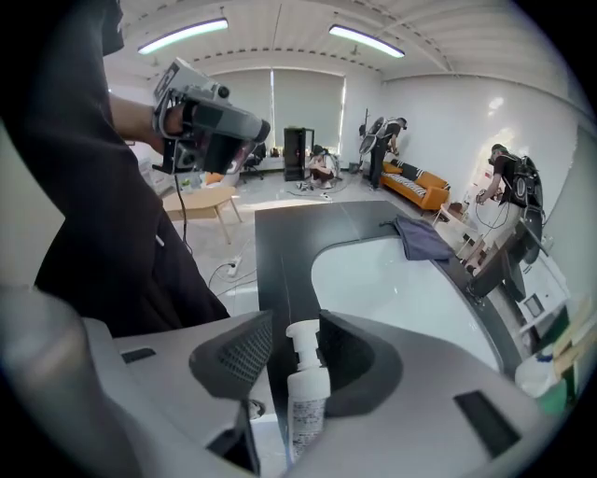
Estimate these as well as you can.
Operator: Find the depth of the spot at (238, 144). Give it in meters. Leave out the unit.
Robot: 0.14
Operator: Find the depth of the spot at (357, 152). Give it in meters. Leave out the unit.
Robot: 3.12
Operator: Find the depth of the spot at (352, 268). Give it in meters. Leave out the unit.
Robot: 0.29
Operator: Find the depth of the spot at (412, 167). Give it in meters. Leave out the unit.
Robot: 2.27
Operator: Find the depth of the spot at (327, 207). Give it in meters. Leave out the unit.
Robot: 0.39
